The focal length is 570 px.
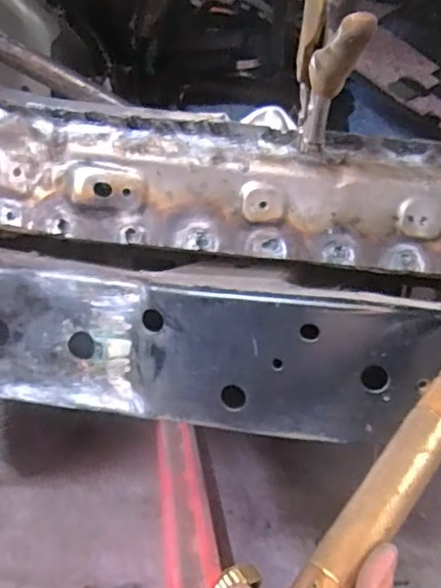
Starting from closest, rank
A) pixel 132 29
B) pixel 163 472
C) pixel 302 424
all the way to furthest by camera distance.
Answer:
pixel 302 424 < pixel 163 472 < pixel 132 29

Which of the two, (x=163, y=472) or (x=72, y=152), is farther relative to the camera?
(x=163, y=472)

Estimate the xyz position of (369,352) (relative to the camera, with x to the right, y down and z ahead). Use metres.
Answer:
(0.107, 0.041, 0.407)

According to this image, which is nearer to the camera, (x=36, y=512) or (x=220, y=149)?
(x=220, y=149)

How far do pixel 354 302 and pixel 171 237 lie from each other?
0.497 feet

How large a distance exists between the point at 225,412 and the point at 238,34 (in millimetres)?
1636

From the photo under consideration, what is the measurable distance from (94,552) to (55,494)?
217 millimetres

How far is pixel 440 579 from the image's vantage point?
1.177m

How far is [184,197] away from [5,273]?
6.23 inches

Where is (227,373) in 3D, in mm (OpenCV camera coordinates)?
(6, 59, 436)

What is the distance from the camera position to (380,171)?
43.3 centimetres

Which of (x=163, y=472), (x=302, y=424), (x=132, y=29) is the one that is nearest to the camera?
(x=302, y=424)

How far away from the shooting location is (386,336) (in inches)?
15.91

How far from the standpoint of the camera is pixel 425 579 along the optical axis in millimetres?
1177

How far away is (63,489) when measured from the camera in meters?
1.380

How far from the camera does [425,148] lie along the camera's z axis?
1.390ft

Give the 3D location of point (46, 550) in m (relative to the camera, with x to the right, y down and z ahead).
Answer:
(-0.337, 0.495, 1.185)

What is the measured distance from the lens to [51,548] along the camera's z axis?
1193mm

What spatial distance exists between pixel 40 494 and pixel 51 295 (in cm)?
102.7

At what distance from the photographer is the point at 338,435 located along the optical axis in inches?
16.72

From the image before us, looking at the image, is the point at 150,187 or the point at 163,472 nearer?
the point at 150,187

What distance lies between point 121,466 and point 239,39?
132.1 cm

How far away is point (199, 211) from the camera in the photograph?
0.446 metres
